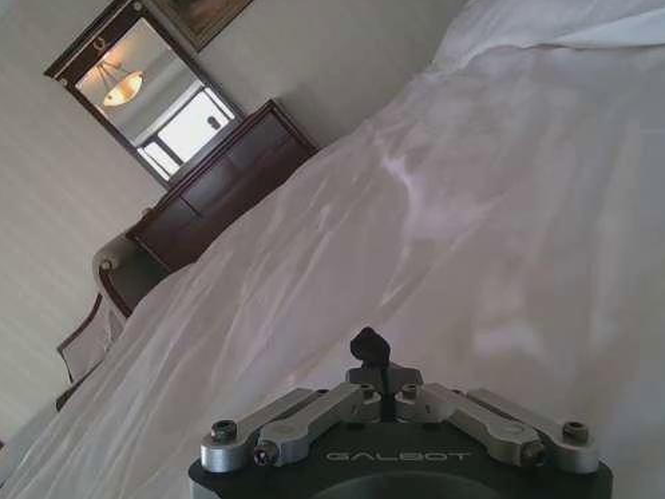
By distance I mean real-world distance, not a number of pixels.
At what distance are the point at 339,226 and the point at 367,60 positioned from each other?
290.4 cm

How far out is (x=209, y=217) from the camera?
307.4 cm

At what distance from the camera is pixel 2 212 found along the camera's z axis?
3.502 metres

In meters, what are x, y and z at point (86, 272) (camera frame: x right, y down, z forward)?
(-1.668, 0.156, 3.621)

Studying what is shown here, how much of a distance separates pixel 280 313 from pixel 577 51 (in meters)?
0.399

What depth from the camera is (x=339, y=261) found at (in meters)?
0.535

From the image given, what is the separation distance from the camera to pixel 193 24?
3.203m

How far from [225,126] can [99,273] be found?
118.2 cm

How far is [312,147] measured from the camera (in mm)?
2986

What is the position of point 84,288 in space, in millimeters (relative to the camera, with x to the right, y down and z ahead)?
(-1698, 268, 3664)

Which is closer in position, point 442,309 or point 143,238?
point 442,309

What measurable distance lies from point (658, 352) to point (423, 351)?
135 mm

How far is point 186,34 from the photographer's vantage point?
3.217 m

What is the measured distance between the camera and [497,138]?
47.5cm

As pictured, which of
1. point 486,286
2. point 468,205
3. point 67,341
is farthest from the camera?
point 67,341

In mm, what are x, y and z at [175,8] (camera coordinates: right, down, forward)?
(-931, -1439, 3172)

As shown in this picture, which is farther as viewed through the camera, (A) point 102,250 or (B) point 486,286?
(A) point 102,250

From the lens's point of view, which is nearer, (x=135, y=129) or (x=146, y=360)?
(x=146, y=360)

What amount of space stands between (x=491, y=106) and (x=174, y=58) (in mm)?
3061

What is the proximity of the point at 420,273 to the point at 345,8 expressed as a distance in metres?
3.186

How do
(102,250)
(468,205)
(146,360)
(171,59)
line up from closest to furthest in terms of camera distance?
(468,205) < (146,360) < (102,250) < (171,59)

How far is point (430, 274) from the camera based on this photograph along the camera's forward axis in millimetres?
362

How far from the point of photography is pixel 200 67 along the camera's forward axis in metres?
3.271
